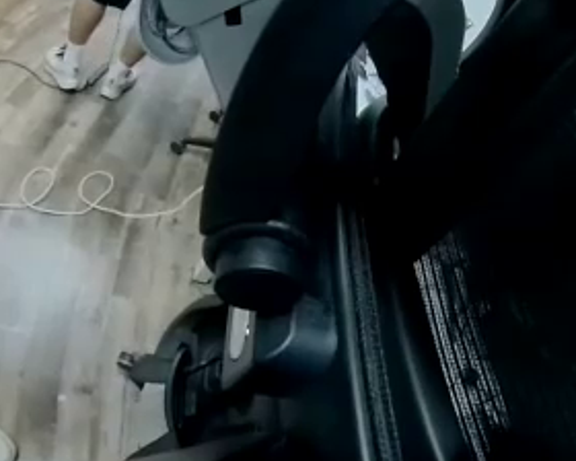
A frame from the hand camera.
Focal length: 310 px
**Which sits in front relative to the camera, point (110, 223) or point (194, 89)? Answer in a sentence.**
Point (110, 223) is closer to the camera.

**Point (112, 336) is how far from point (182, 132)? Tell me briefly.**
Best guess: 3.5 feet.

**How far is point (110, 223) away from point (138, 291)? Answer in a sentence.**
I'd say 0.9 feet.

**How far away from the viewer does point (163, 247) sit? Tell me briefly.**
Close to 4.0 feet.

